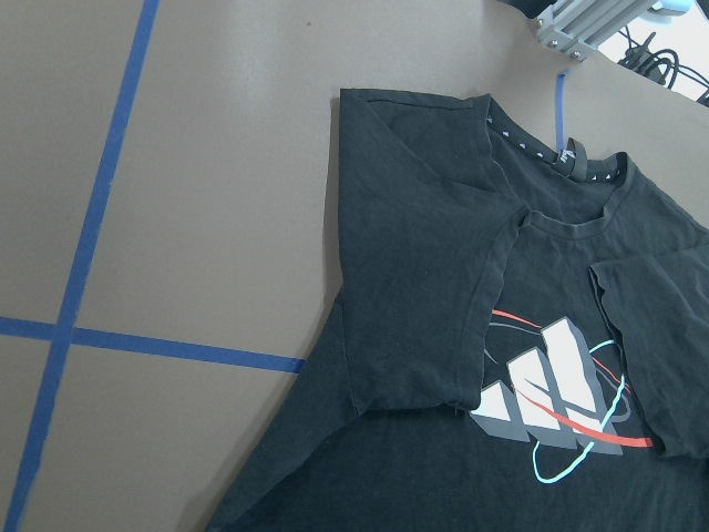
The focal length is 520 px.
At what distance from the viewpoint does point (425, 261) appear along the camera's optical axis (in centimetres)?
42.1

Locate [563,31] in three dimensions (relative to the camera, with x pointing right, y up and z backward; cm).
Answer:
(21.8, 24.9, -53.8)

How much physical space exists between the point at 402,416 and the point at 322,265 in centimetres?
12.6

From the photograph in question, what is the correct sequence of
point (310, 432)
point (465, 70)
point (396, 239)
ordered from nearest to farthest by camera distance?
point (310, 432)
point (396, 239)
point (465, 70)

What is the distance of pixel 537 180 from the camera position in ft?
1.647

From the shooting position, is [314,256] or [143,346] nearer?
[143,346]

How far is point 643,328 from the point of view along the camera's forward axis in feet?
1.646

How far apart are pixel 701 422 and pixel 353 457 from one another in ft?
1.191

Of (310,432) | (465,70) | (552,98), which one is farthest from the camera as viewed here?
(552,98)

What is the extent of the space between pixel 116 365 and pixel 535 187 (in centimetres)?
39.0

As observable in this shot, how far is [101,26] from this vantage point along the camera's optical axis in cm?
36.2

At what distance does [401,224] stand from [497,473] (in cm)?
20.9

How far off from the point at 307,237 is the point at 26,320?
0.610 ft

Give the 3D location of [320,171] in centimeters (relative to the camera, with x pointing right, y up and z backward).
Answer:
(-2.7, 7.7, -40.5)

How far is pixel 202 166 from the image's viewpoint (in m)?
0.365

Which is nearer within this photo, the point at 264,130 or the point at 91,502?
the point at 91,502

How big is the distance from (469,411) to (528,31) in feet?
1.340

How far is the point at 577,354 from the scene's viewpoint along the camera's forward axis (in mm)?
466

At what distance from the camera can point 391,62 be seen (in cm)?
46.6

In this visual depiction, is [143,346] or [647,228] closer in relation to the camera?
[143,346]

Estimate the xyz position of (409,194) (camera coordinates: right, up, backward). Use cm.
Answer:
(4.5, 6.2, -43.1)

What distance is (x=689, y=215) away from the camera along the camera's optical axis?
58.4cm

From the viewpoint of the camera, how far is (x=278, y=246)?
0.373 metres
